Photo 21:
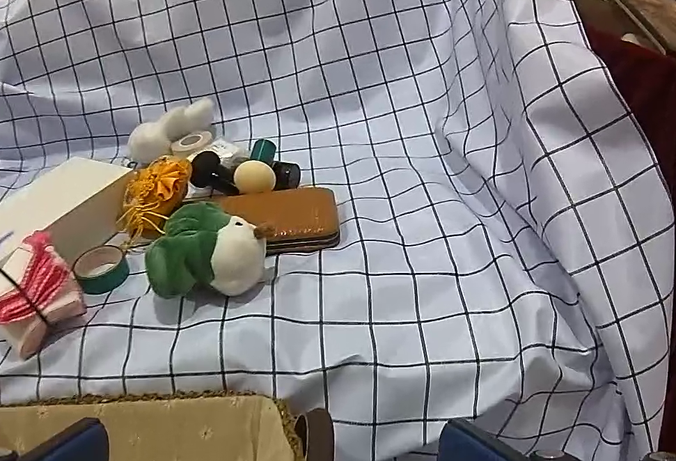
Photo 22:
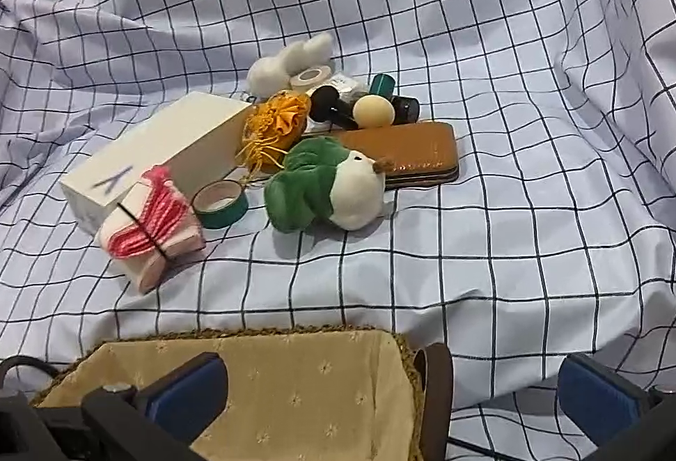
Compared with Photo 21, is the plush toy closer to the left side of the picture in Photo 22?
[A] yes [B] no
[B] no

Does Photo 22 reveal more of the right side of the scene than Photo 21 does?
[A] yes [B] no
[B] no

